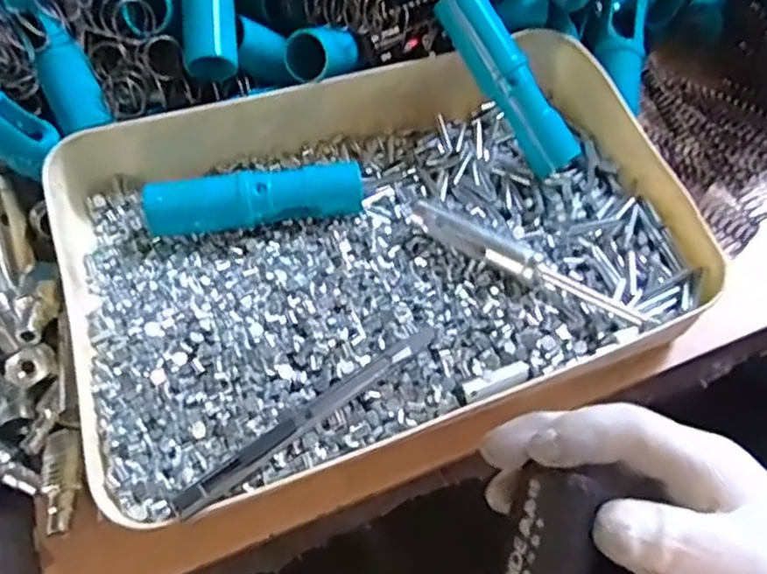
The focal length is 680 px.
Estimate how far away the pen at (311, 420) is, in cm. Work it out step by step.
Opposite edges: (175, 512), (433, 331)
Physical span across the line of sight: about 14.5 cm
Span in pixels = sqrt((433 - 175)^2 + (512 - 331)^2) = 315 px
Distance = focal length * physical span / span in pixels = 680 * 14.5 / 315 = 31.3 cm
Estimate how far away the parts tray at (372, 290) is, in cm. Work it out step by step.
Opposite edges: (77, 402), (701, 212)
Physical span across the line of sight: about 36.1 cm
Span in pixels = sqrt((701 - 77)^2 + (402 - 212)^2) = 652 px
Distance = focal length * physical span / span in pixels = 680 * 36.1 / 652 = 37.7 cm
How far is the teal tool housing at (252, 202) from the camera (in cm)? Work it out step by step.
Opposite edges: (143, 212), (362, 184)
Physical span across the line of sight: about 12.4 cm
Span in pixels = sqrt((362 - 143)^2 + (212 - 184)^2) = 221 px
Distance = focal length * physical span / span in pixels = 680 * 12.4 / 221 = 38.2 cm
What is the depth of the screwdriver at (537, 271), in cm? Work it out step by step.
Opposite edges: (411, 211), (658, 324)
Physical span across the line of sight: about 14.2 cm
Span in pixels = sqrt((658 - 411)^2 + (324 - 211)^2) = 272 px
Distance = focal length * physical span / span in pixels = 680 * 14.2 / 272 = 35.5 cm
